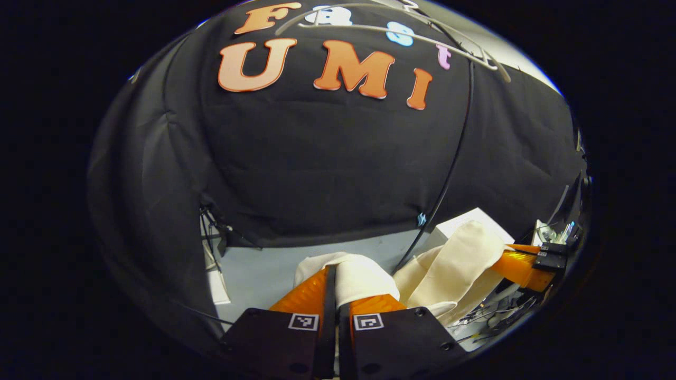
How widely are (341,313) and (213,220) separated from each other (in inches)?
38.50

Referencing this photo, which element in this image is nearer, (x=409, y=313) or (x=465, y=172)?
(x=409, y=313)

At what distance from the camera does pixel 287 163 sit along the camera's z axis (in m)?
0.733

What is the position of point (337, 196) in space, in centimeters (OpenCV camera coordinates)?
(0.0, 2.5, 91.8)

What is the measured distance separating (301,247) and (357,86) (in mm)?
1099

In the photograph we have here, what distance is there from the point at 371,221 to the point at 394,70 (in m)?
1.019

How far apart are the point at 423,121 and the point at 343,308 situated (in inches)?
35.22

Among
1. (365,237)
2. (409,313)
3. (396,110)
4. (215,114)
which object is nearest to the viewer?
(409,313)

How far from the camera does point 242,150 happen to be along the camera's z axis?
0.642 m

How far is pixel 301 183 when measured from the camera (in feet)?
2.690

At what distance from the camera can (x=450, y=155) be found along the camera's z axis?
83.1 centimetres

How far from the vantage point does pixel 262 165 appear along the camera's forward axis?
71.4cm

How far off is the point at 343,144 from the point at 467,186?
2.801 feet

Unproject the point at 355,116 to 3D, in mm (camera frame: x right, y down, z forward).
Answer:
(80, -370, 658)

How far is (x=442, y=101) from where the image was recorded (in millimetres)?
637

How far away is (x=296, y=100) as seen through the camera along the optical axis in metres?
0.568

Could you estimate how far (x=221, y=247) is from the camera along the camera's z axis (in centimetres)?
84.2

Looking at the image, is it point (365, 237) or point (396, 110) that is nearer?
point (396, 110)

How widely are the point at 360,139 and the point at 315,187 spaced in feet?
1.154

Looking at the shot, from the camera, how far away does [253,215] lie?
2.907ft

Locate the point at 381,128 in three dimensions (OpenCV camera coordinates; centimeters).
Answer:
(20.0, -33.3, 70.3)

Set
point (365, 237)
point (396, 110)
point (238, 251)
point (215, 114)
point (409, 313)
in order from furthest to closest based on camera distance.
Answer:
1. point (365, 237)
2. point (238, 251)
3. point (396, 110)
4. point (215, 114)
5. point (409, 313)

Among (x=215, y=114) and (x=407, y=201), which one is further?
(x=407, y=201)
